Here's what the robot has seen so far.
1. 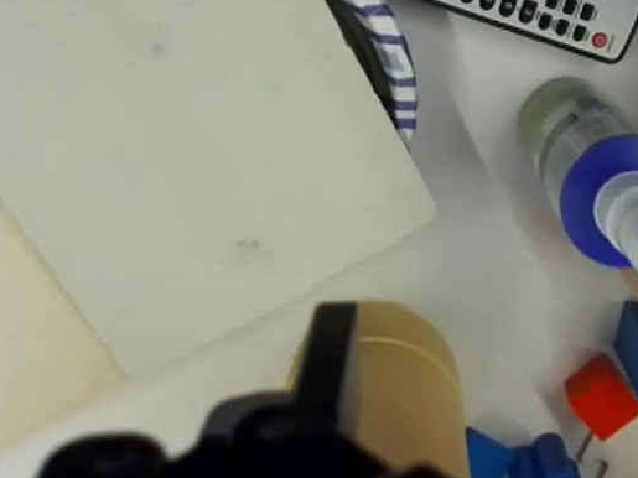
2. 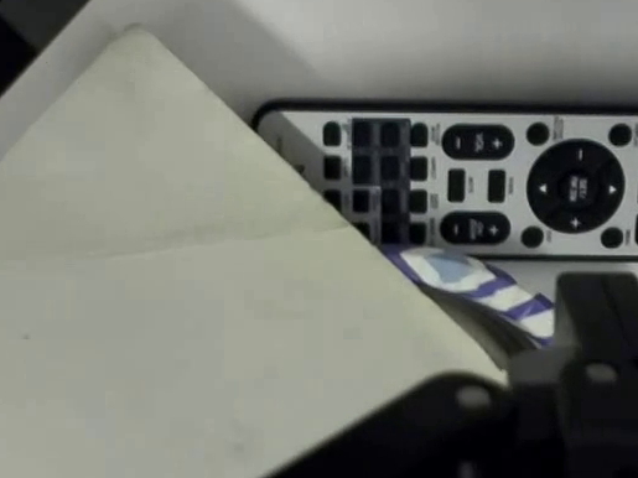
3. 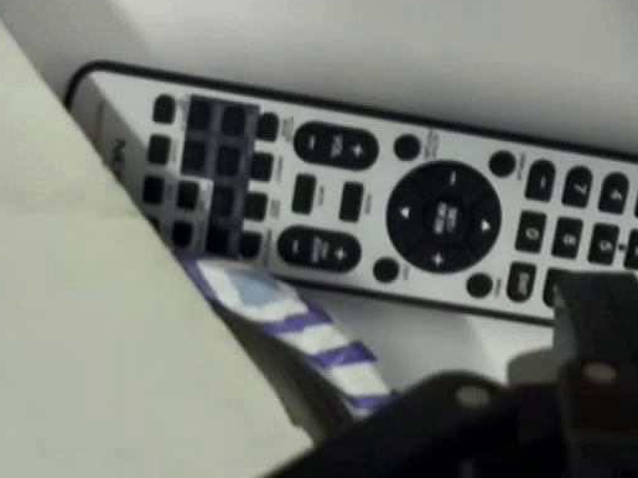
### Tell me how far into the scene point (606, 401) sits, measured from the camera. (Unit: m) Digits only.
0.117

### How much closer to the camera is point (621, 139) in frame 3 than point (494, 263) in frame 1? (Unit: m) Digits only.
0.229

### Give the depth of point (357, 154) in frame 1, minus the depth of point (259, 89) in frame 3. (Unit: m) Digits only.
0.189

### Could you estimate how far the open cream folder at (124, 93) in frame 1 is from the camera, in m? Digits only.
0.420

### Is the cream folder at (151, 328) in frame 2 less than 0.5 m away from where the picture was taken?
yep

